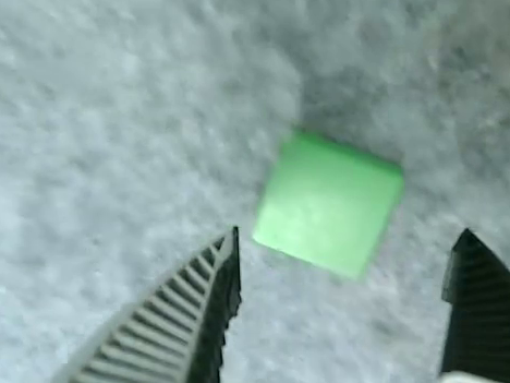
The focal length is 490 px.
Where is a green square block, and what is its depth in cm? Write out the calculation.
Location: (331, 195)
Endpoints: (269, 181), (385, 226)
Apparent size = √((385 - 269)² + (226 - 181)²) = 124 px
True size ≈ 3.4 cm
Distance = focal length · true size / apparent size = 490 · 3.4 / 124 = 13.4 cm
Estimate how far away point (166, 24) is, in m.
0.135
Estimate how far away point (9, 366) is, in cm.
17.9
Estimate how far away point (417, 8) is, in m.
0.128
